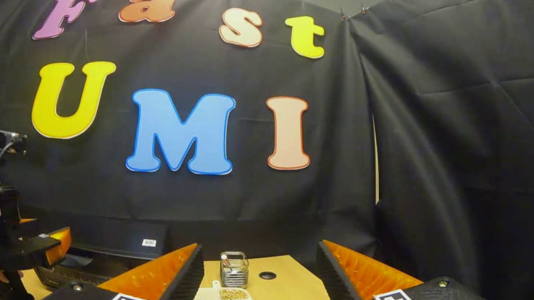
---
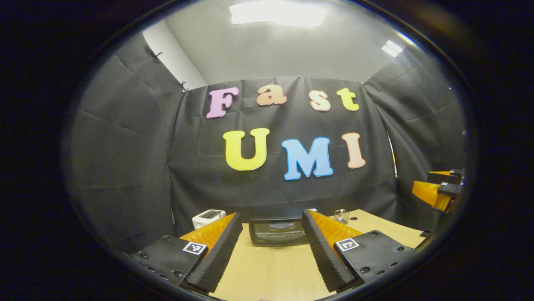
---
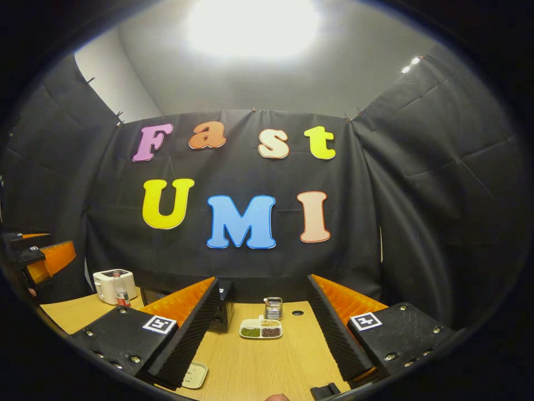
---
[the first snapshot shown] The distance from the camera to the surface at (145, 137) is 60 cm.
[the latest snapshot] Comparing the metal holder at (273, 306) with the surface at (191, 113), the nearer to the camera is the metal holder at (273, 306).
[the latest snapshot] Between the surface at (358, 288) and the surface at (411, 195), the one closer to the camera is the surface at (411, 195).
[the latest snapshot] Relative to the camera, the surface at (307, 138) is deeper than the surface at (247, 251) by 19 cm.
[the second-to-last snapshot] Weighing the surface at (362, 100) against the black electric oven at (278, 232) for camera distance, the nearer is the black electric oven at (278, 232).
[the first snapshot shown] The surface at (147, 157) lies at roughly 60 cm from the camera.
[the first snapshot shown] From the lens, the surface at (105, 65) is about 56 cm away.
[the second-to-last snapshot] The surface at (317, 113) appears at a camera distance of 101 cm.
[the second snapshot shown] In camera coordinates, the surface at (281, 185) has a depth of 91 cm.
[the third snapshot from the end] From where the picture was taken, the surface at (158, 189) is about 61 cm away.
